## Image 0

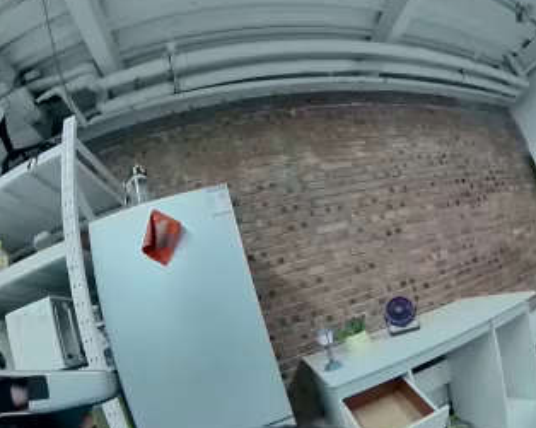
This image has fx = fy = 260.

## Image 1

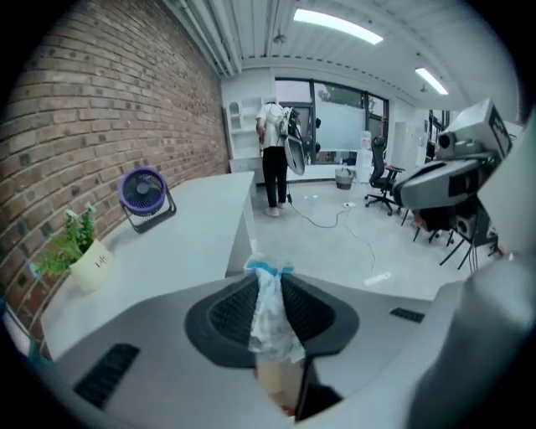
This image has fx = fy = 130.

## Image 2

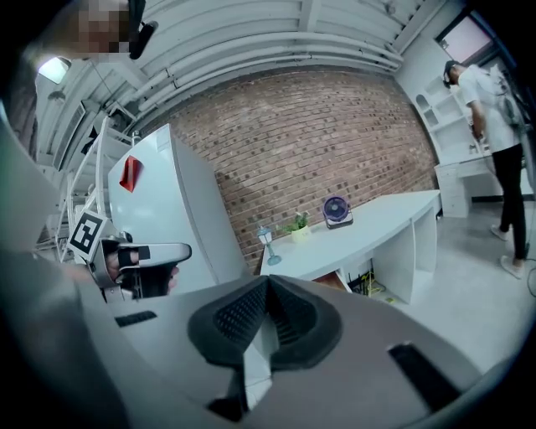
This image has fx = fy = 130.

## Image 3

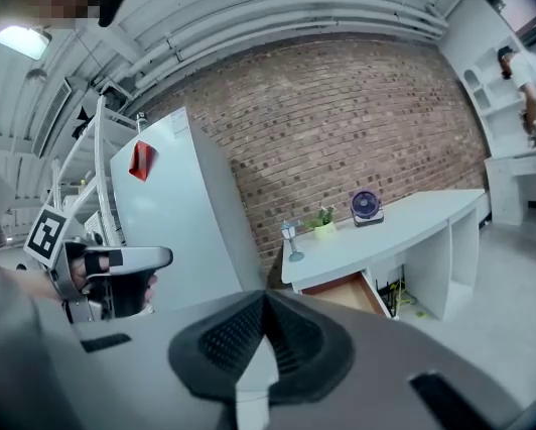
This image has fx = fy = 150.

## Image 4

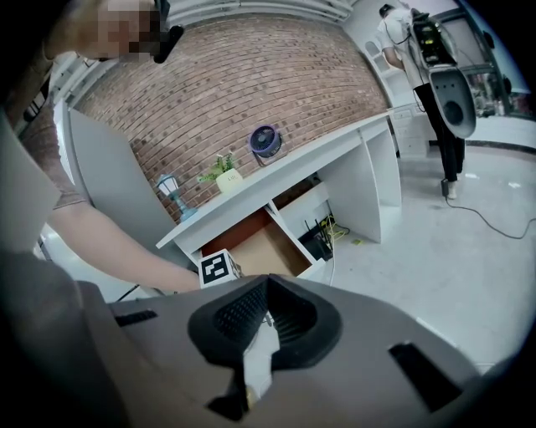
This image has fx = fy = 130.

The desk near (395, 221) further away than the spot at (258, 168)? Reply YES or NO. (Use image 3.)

NO

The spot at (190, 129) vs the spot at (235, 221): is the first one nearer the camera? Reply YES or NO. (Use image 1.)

NO

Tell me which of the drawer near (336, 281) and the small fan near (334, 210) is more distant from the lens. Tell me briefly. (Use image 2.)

The small fan, by depth.

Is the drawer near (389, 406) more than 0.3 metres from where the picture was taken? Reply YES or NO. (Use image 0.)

YES

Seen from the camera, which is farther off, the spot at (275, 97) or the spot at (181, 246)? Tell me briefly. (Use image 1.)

I'd go with the spot at (275, 97).

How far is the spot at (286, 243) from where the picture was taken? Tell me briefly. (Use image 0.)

Its depth is about 1.50 metres.

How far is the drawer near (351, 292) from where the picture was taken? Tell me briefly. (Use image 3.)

Close to 0.60 metres.

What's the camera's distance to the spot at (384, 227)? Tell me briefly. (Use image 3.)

I'd estimate 0.63 metres.

